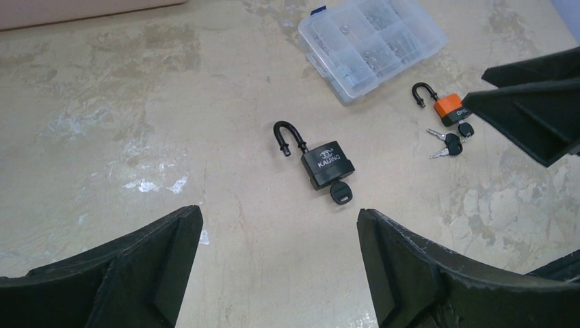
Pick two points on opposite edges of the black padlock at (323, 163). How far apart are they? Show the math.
Real span ≈ 13.0 cm
Endpoints: (286, 121), (351, 194)
Apparent span = √((351 − 286)² + (194 − 121)²) = 98 px
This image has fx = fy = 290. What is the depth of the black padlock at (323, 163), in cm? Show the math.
Distance = focal length × real span ÷ apparent span = 290 × 13.0 ÷ 98 = 38.5 cm
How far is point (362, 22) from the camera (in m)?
0.434
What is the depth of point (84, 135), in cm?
35.2
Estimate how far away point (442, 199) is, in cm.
41.7
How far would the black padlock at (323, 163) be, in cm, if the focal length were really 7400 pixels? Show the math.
Distance = focal length × real span ÷ apparent span = 7400 × 13.0 ÷ 98 = 981.6 cm
